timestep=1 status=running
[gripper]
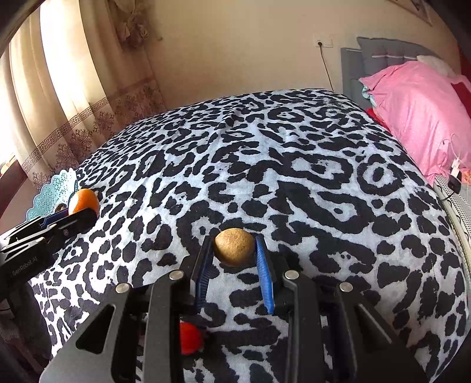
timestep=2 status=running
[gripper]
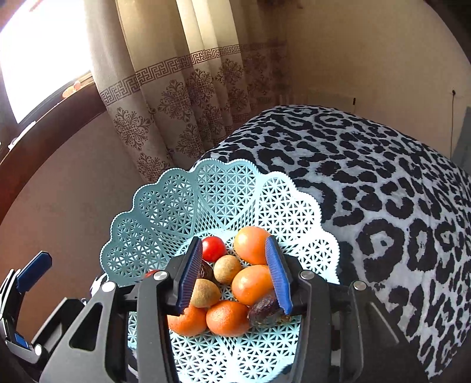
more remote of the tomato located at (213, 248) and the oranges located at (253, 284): The tomato
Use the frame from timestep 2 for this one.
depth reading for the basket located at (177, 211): 20 cm
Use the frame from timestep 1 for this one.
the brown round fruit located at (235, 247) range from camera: 11 cm
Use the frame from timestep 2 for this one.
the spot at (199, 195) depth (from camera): 20 cm
